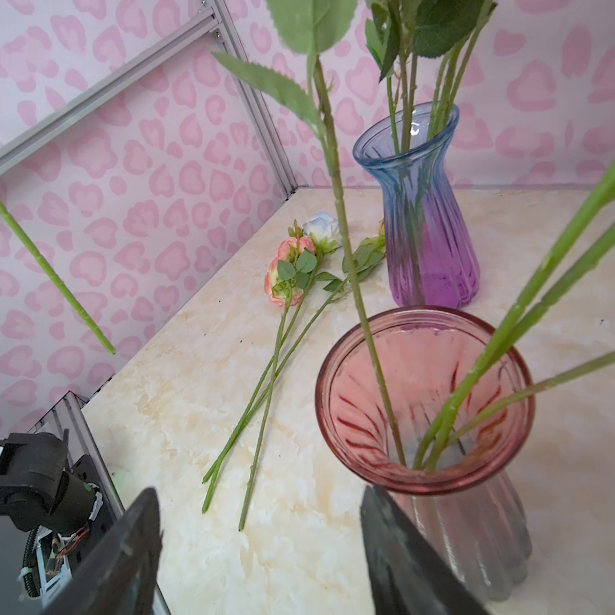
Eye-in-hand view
Measured sideways from the fingers, the position of the pink vase located at 465,515 is 12.2 centimeters to the right.
Only counting the approach direction, the purple vase located at 434,273 is forward of the fingertip plane by 31.2 centimeters.
The along-axis distance from the fingertips to the pink vase located at 465,515 works out to 6.5 centimeters.
For pointing at the pink vase located at 465,515, the required shift in the wrist image is down.
To reach the purple vase located at 434,273, the hand has to go right.
